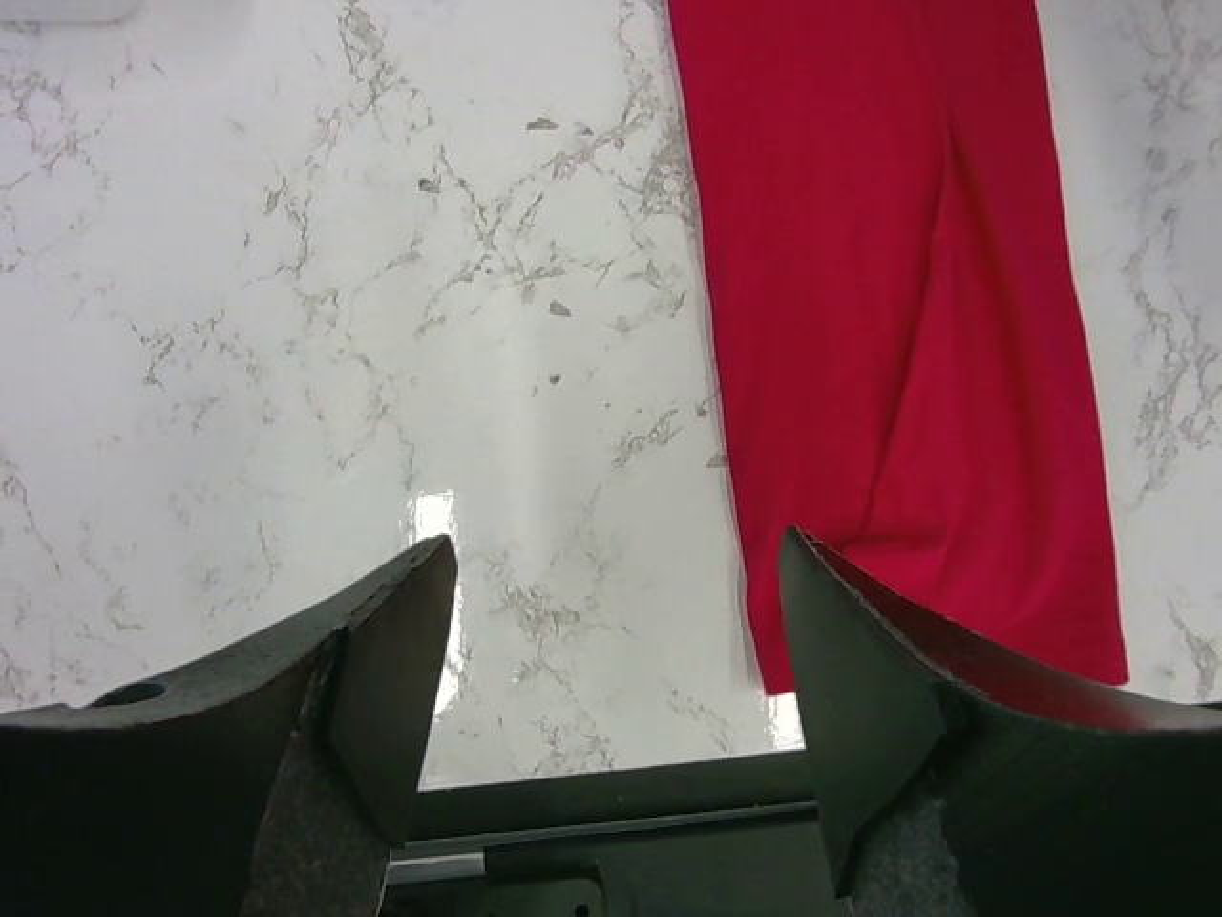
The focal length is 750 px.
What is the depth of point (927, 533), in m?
0.355
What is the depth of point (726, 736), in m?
0.350
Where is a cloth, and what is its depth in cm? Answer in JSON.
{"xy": [902, 342], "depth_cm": 36.2}
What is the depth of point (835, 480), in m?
0.355
